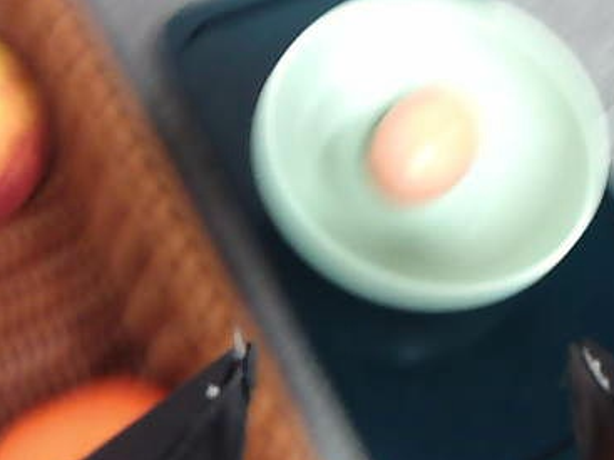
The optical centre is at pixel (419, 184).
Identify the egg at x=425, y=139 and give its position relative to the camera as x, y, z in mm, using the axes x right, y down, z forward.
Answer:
(3, -21, 349)
